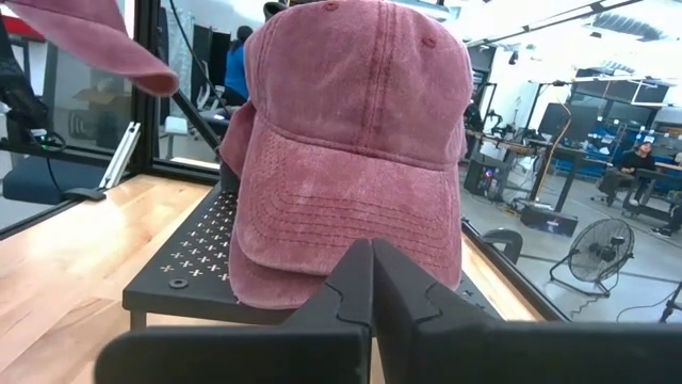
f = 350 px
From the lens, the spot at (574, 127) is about 13.5 ft away.
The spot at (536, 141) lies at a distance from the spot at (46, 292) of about 17.1 ft.
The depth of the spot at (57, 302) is 1.1 ft.
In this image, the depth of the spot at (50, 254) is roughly 1.3 ft.
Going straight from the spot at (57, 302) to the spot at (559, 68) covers 20.0 ft.
